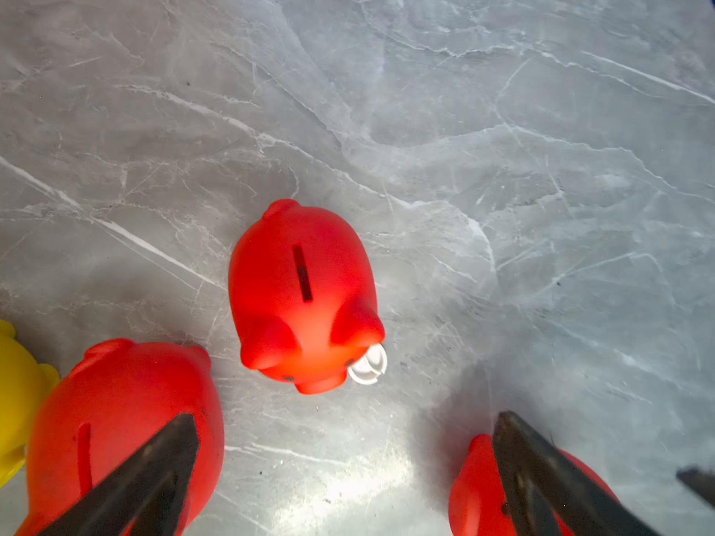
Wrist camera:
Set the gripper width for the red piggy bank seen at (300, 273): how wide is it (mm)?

Approximately 88 mm.

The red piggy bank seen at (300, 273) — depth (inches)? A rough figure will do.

Looks like 7 in.

